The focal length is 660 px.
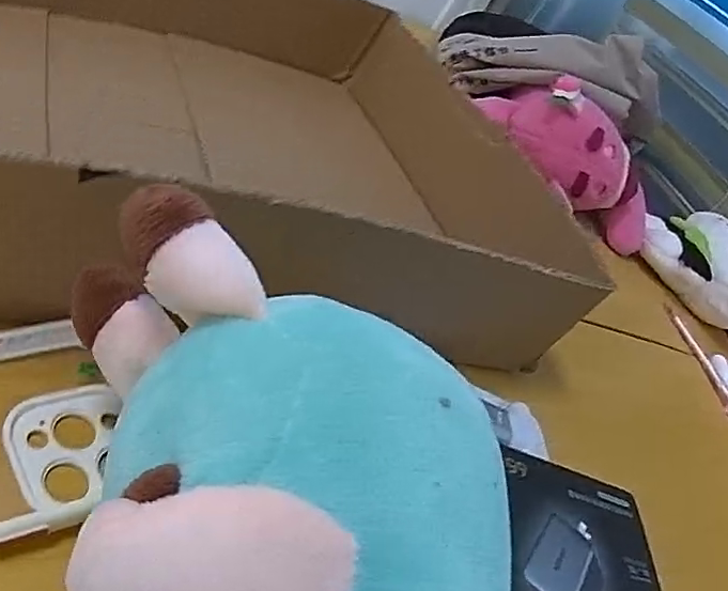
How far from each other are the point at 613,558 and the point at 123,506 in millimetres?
196

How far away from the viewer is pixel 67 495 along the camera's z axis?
0.582 feet

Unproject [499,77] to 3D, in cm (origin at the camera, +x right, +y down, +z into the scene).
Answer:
(16.5, -26.9, 75.6)

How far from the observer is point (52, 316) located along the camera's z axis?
0.221 m

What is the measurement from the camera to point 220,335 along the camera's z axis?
12.1 cm

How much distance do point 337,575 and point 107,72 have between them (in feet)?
1.274

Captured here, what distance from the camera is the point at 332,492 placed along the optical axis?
0.334 ft

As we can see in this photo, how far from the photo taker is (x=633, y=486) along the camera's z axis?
0.364 m

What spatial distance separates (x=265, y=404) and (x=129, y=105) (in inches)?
12.42

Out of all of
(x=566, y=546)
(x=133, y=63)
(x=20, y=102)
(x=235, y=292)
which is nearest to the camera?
(x=235, y=292)

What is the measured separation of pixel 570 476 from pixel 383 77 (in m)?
0.389

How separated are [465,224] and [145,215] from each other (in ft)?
1.054

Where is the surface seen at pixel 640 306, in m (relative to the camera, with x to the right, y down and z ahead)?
(0.271, -0.004, 0.611)

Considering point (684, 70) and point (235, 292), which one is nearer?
point (235, 292)

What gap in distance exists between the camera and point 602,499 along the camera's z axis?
0.250 m

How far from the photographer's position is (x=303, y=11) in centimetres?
52.2

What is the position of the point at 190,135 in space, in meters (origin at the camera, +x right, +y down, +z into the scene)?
(-0.097, -0.098, 0.373)

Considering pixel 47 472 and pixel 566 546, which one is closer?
pixel 47 472

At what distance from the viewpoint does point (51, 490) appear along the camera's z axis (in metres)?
0.176

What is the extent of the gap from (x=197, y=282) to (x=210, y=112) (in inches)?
12.31

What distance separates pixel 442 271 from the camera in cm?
27.1

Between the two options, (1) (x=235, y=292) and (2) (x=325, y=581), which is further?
(1) (x=235, y=292)

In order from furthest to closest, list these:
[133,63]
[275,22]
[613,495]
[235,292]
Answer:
1. [275,22]
2. [133,63]
3. [613,495]
4. [235,292]
